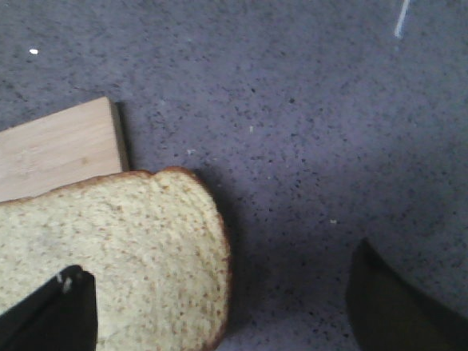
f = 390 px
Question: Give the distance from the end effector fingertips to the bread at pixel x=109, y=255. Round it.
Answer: 5 inches

